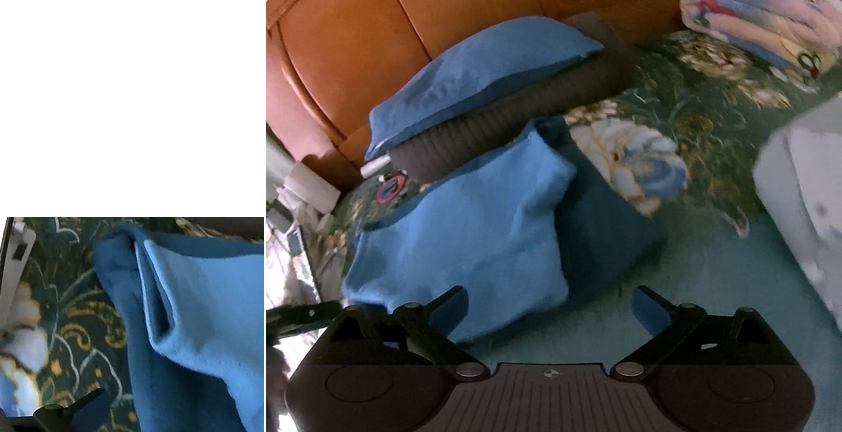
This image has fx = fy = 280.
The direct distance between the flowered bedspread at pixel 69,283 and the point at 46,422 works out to 18.3 cm.
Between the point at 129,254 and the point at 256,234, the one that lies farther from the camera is the point at 256,234.
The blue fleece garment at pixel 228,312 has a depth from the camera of 23.7 cm.
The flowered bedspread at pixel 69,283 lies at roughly 25.3 cm from the camera.
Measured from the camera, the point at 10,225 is 16.9 cm away.
